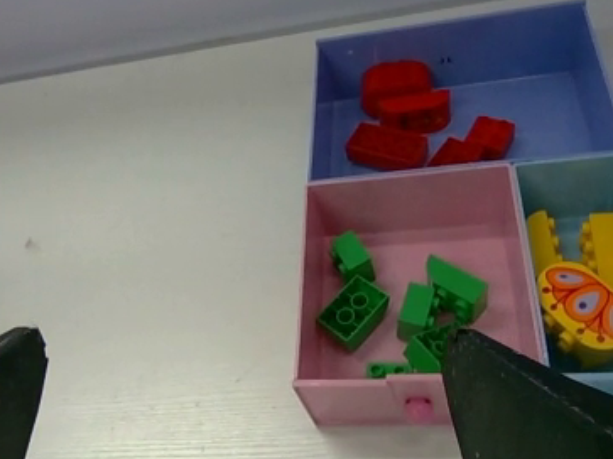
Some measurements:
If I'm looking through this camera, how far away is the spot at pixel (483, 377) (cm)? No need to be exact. 13 centimeters
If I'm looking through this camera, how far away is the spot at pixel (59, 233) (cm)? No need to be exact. 63 centimeters
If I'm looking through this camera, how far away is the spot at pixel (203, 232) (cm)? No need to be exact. 60 centimeters
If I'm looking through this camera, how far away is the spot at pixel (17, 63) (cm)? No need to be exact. 83 centimeters
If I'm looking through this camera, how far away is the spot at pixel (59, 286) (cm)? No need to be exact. 59 centimeters
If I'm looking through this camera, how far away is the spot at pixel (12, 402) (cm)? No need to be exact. 12 centimeters
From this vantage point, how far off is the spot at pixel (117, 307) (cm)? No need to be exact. 56 centimeters
